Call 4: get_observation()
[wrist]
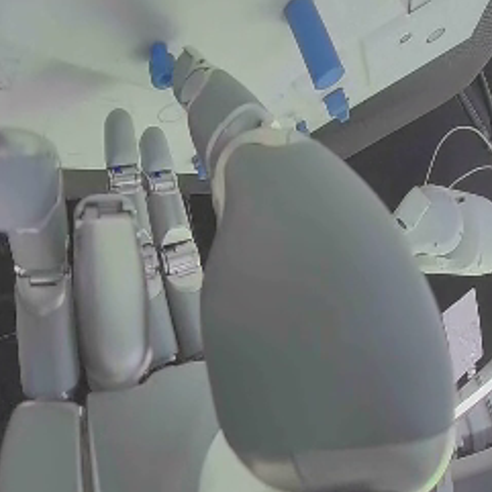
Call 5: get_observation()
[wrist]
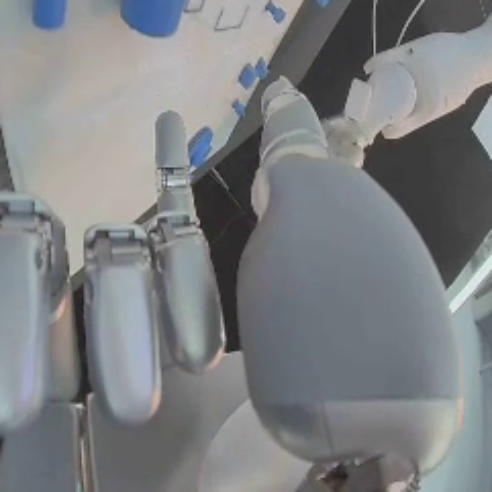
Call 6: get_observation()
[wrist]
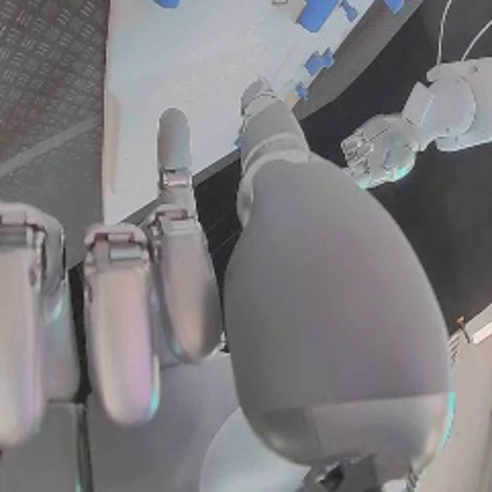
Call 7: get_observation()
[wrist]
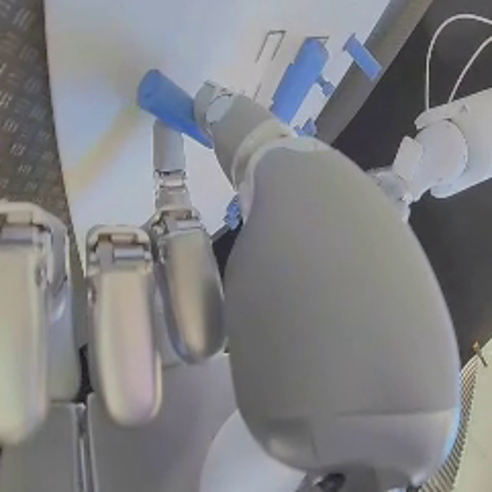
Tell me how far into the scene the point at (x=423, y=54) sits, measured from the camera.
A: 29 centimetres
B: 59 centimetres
B: 59 centimetres
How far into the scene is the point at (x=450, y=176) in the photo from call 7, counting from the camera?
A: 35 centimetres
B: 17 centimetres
A: 35 centimetres
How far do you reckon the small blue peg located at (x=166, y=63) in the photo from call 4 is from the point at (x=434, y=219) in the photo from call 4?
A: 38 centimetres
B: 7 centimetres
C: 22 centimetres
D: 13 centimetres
A: 38 centimetres
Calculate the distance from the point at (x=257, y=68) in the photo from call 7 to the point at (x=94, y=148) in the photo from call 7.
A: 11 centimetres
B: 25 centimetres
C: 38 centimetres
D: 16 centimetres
A: 11 centimetres
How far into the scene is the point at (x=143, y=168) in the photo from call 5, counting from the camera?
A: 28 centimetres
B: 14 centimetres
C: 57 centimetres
A: 28 centimetres
